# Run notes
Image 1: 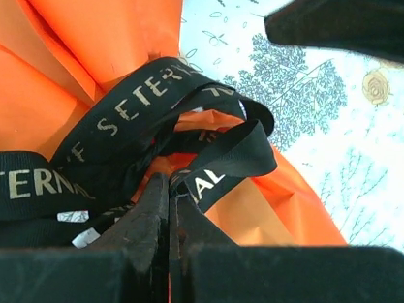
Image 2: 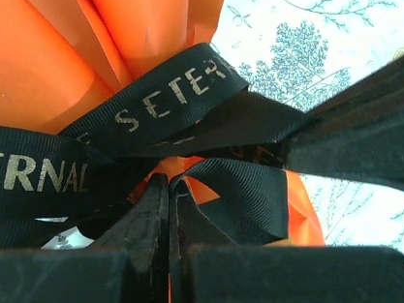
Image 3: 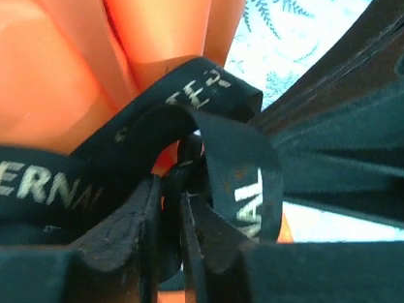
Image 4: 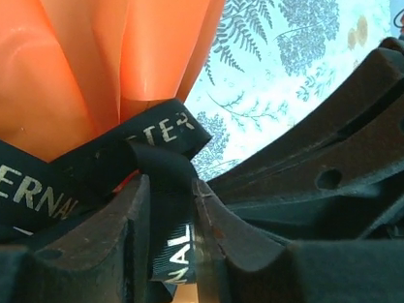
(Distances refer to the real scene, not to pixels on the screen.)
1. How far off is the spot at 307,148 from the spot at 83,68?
9.3 centimeters
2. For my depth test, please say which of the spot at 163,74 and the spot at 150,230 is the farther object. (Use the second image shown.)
the spot at 163,74
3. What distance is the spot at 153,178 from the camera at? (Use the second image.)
14.2 centimeters
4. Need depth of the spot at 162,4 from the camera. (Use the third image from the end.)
13.1 centimeters
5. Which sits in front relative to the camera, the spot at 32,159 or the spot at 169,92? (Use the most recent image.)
the spot at 32,159
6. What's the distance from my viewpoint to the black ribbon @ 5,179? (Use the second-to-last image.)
11.1 centimeters
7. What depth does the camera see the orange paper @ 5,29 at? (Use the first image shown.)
16.0 centimeters
